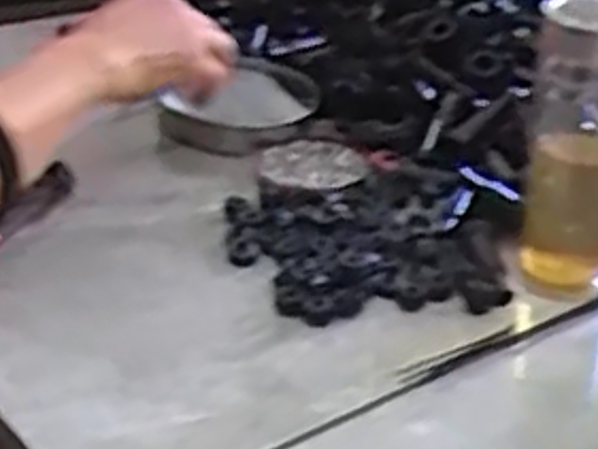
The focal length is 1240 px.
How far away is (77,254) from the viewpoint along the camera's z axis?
2.696 ft

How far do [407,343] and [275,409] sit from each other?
9.4 cm

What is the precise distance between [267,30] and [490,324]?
1.293ft

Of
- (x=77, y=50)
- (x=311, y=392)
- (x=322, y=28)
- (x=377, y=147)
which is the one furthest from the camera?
(x=322, y=28)

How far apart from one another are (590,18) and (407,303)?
200 mm

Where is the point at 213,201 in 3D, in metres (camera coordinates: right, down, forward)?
(-0.058, -0.016, 0.860)

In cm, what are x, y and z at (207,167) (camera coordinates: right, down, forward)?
(-6.6, -4.2, 91.8)

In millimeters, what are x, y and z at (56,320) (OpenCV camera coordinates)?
(-142, 57, 744)

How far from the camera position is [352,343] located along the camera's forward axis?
0.713 metres

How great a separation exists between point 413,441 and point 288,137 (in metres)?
0.350

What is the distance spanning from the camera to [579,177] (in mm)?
738

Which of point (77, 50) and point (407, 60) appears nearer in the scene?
point (77, 50)

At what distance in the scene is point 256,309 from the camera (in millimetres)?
740

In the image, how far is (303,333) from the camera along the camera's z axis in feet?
2.374

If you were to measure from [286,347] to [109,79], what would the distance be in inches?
8.87

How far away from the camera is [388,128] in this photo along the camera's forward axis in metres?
0.916

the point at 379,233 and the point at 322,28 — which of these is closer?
the point at 379,233

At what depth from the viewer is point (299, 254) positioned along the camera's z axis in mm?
774

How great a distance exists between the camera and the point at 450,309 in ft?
2.430

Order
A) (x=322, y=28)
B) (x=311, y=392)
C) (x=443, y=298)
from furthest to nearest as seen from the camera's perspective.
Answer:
(x=322, y=28), (x=443, y=298), (x=311, y=392)

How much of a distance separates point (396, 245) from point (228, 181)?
0.171m

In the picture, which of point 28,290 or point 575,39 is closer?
point 575,39

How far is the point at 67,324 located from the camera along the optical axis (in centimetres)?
73.9
